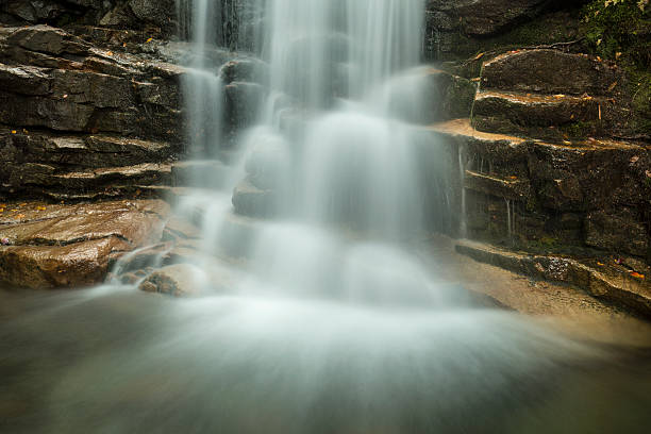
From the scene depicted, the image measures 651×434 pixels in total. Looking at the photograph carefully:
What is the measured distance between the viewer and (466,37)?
7078mm

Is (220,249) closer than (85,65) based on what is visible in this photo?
Yes

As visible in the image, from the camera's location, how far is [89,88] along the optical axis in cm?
730

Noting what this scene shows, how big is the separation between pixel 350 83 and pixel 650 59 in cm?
553

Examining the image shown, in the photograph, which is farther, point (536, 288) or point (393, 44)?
point (393, 44)

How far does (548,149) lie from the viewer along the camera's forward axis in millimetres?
4438

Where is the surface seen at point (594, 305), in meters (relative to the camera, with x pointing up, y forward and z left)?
(-1.11, 3.96, -3.36)

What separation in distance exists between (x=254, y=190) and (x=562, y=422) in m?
5.35

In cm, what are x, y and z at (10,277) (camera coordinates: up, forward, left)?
(-93, 492, 490)

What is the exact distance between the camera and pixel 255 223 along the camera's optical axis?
5977 millimetres

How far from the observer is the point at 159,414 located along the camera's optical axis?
2605 mm

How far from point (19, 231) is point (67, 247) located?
126 centimetres

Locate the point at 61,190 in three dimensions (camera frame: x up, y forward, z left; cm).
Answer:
(60, 723, 604)

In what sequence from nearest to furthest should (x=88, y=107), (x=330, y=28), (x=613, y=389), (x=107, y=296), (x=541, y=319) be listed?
1. (x=613, y=389)
2. (x=541, y=319)
3. (x=107, y=296)
4. (x=88, y=107)
5. (x=330, y=28)

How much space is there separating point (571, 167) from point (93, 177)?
916cm

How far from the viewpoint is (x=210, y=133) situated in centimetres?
860

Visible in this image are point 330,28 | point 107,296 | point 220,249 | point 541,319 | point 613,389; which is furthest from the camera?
point 330,28

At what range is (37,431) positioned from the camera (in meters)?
2.43

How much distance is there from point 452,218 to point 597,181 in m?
1.96

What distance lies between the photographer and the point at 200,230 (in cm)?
629

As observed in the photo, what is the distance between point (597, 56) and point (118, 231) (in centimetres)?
862

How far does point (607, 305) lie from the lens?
393 centimetres

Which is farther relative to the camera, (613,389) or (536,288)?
(536,288)
